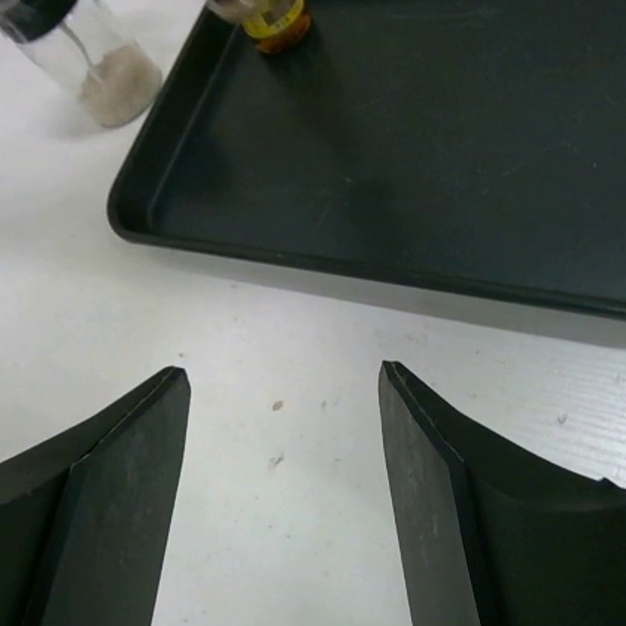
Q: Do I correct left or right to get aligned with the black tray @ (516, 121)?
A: For the black tray @ (516, 121), it's right.
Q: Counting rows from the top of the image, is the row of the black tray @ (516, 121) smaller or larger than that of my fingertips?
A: The row number is smaller for the black tray @ (516, 121).
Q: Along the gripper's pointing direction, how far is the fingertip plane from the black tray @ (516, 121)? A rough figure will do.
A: Roughly 183 millimetres.
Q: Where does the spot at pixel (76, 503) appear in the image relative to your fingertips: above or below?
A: The spot at pixel (76, 503) appears below the fingertips in the image.
